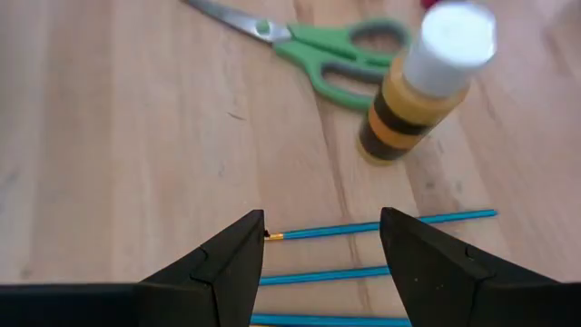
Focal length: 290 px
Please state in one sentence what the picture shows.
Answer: The picture shows a black gripper above a wooden surface that holds several thin blue sticks, a yellow and black bottle with a white cap, and a pair of green-handled scissors.
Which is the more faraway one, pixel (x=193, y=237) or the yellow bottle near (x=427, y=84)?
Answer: Pixel (x=193, y=237)
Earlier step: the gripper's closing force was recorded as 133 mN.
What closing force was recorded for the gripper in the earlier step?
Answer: The recorded closing force was 133 mN.
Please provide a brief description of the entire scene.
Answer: A light wooden surface is viewed from a camera mounted near a gripper, whose two black fingers appear at the bottom of the view. Thin blue sticks lie near the fingers, while a yellow and black bottle with a white cap stands towards the upper right. A pair of scissors with green handles lies behind the bottle, and part of a dark pink or red object is visible at the top edge.
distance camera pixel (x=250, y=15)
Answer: 0.220 meters
